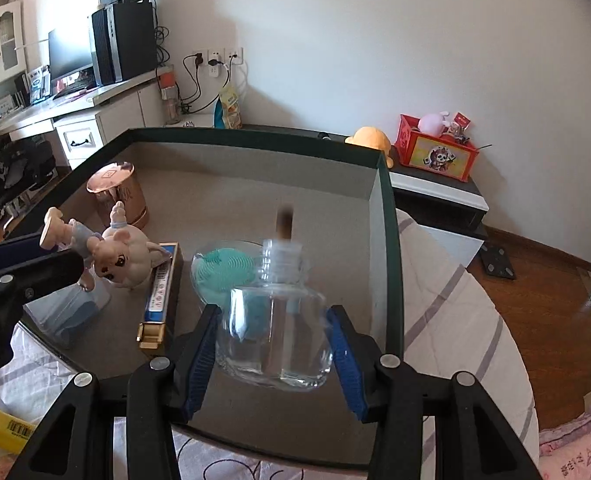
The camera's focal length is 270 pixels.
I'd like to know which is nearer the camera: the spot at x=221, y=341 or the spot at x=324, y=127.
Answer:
spot at x=221, y=341
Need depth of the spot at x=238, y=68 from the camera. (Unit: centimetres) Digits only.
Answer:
103.2
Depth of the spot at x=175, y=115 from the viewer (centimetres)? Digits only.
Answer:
111.1
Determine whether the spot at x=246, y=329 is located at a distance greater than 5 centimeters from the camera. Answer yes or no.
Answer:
Yes
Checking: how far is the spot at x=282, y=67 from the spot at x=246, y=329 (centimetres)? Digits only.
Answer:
120.9
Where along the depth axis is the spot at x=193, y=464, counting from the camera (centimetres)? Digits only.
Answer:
9.6
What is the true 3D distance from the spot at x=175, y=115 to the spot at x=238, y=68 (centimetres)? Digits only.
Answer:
37.9
